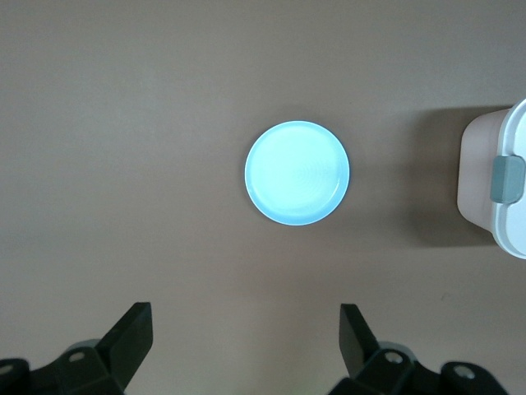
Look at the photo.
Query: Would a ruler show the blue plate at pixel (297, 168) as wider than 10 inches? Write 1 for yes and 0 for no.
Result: 0
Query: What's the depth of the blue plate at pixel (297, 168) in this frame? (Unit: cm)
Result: 58 centimeters
